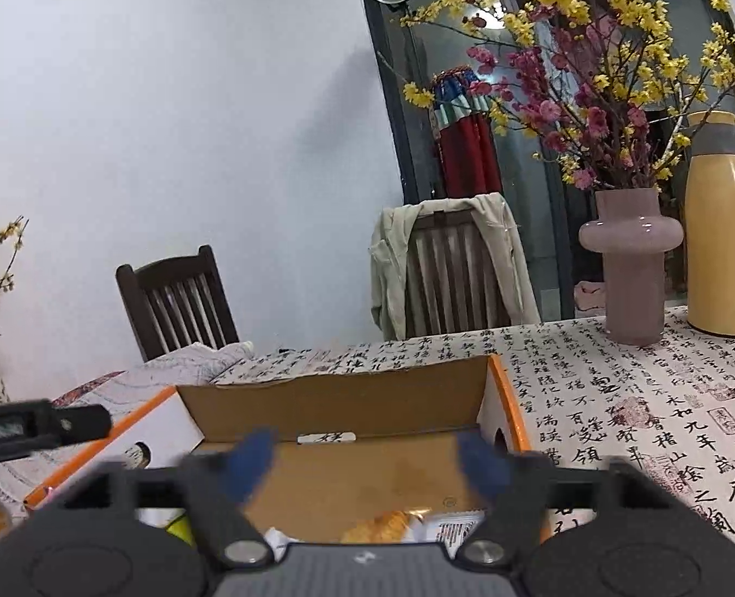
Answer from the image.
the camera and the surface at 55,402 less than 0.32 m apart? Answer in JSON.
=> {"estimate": false}
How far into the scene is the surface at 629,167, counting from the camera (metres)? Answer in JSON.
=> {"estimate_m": 0.429}
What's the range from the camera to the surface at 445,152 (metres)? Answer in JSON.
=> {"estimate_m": 1.416}
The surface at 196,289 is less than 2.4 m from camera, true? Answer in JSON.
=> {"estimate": true}
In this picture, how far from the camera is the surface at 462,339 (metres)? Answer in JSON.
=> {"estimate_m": 0.605}
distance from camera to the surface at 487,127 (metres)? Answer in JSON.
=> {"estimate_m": 1.370}
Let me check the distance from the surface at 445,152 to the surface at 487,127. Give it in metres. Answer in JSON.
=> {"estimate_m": 0.191}
